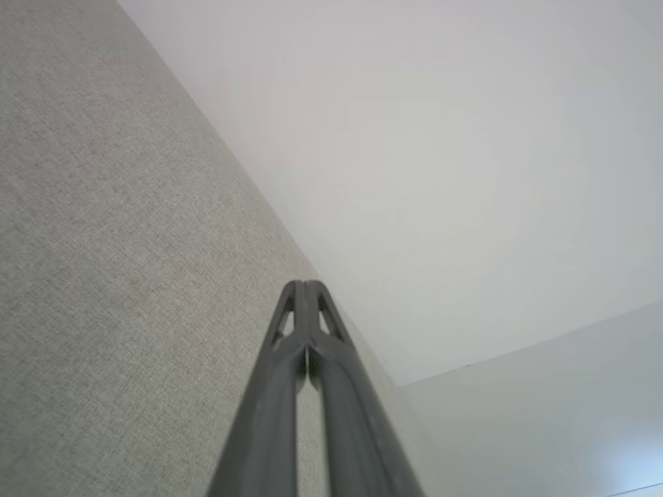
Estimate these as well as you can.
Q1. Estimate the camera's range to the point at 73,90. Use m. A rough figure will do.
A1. 0.22 m

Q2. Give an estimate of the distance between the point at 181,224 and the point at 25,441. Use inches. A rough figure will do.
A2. 6 in

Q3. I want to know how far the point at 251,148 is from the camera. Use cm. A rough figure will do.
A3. 59 cm

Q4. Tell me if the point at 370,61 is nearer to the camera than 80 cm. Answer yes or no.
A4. yes

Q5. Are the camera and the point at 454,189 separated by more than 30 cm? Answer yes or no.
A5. yes

